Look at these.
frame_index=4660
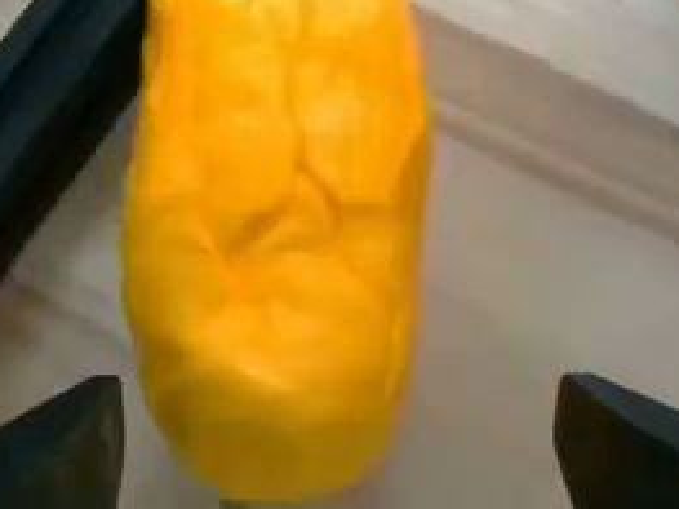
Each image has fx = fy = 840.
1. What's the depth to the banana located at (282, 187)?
I'd say 11.6 centimeters.
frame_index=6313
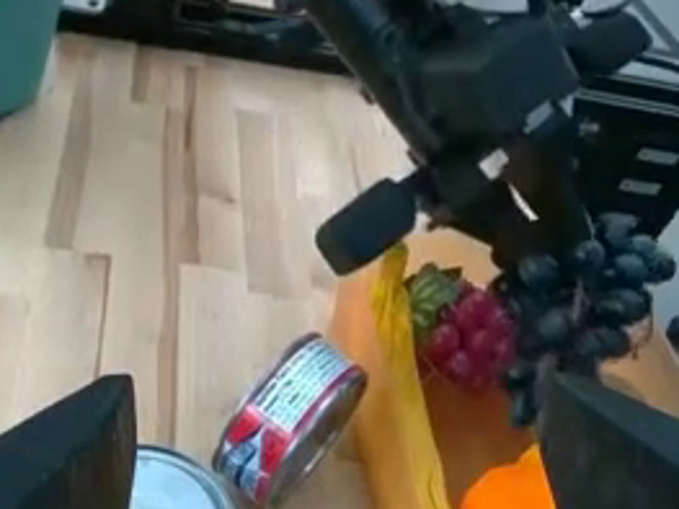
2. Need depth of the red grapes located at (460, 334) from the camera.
The red grapes located at (460, 334) sits about 49.7 centimeters away.
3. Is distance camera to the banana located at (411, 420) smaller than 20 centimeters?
nope
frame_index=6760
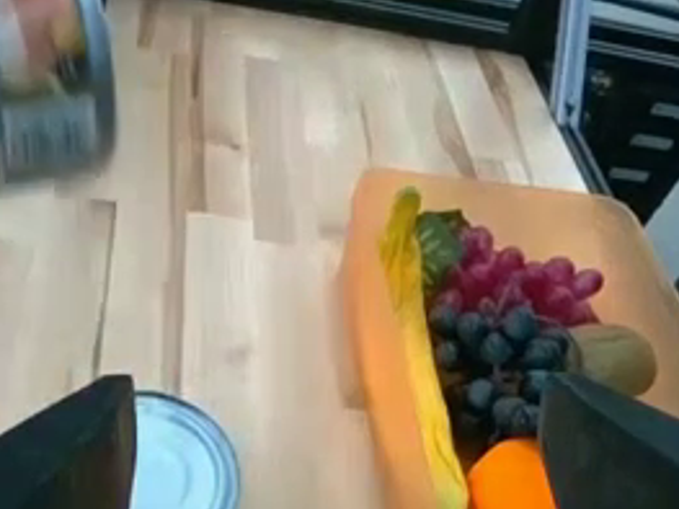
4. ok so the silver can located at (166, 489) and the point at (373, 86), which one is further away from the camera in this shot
That would be the point at (373, 86).
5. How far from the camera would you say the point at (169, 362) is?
44.6 centimeters, roughly.
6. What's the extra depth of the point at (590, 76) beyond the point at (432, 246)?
That's about 35.1 centimeters.
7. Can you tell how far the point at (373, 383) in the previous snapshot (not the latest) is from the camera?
I'd estimate 45.6 centimeters.
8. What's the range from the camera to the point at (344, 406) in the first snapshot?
Roughly 11.1 centimeters.
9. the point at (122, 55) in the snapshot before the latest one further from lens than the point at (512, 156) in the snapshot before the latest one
yep
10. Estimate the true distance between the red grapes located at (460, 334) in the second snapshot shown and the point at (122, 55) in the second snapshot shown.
Close to 39.9 centimeters.
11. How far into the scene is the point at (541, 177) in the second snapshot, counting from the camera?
It's roughly 41.0 centimeters from the lens.
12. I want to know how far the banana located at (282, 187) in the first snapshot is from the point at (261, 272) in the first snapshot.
Looks like 1.2 centimeters.
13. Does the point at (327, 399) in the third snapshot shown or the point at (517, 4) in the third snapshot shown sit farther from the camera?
The farther one is the point at (517, 4) in the third snapshot shown.
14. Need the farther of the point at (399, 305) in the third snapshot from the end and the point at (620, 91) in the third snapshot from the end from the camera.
The point at (620, 91) in the third snapshot from the end lies farther out.
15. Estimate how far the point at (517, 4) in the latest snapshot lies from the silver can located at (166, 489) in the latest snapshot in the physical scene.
It's about 65.4 centimeters.
